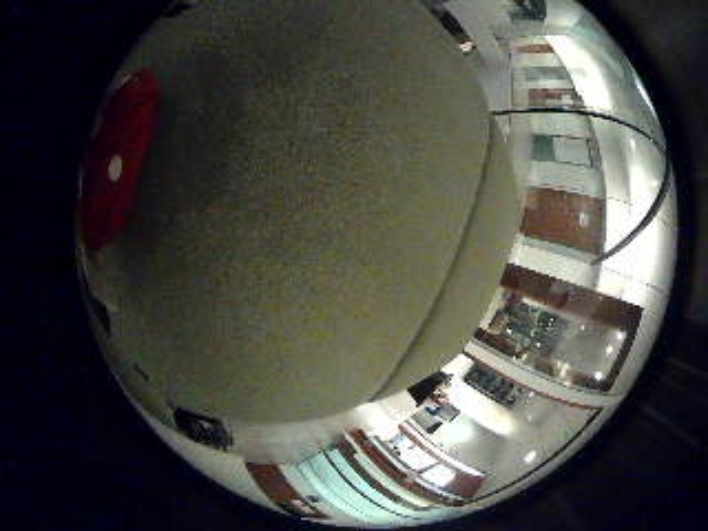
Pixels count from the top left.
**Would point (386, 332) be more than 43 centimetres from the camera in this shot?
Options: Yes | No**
No

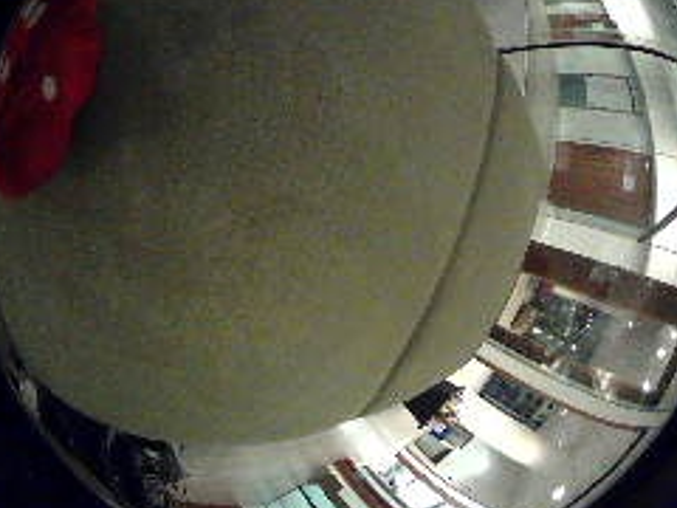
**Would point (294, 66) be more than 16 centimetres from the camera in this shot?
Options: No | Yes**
No

